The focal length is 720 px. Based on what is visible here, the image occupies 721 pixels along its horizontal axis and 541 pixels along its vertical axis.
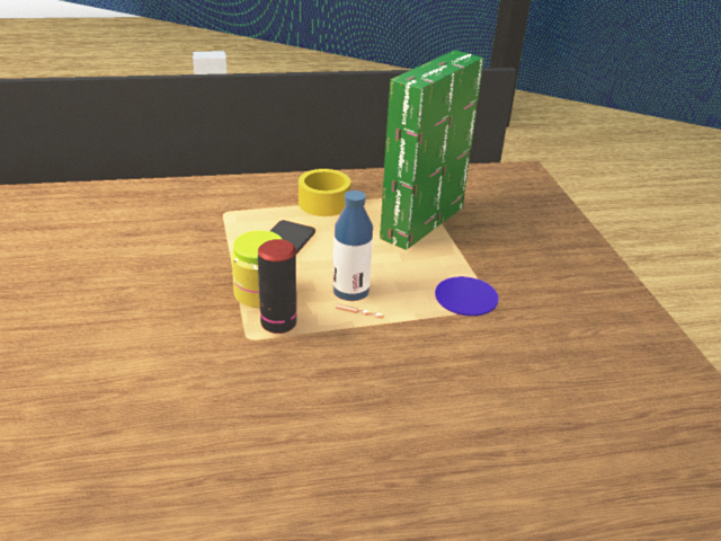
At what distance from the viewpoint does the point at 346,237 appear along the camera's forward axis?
105.6 cm

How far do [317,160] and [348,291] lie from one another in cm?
67.5

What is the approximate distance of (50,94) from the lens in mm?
1512

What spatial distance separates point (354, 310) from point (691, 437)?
1.594 feet

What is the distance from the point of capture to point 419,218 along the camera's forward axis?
123.9 cm

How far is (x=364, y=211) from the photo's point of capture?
3.463 feet

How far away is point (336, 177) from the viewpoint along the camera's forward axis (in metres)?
1.370

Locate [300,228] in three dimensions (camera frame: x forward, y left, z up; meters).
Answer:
(1.274, 0.106, 0.074)

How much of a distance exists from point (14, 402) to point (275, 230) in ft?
1.679

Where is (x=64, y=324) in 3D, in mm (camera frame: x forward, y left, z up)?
(1046, 427, -77)

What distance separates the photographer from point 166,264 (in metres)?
1.181

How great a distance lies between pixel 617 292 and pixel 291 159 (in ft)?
2.745

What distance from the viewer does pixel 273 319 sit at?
3.373 ft

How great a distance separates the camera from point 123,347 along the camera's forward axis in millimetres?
1010

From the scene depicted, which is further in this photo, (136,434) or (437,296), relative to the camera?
(437,296)

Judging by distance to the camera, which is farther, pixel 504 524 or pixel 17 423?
pixel 17 423

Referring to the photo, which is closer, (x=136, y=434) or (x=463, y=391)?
(x=136, y=434)
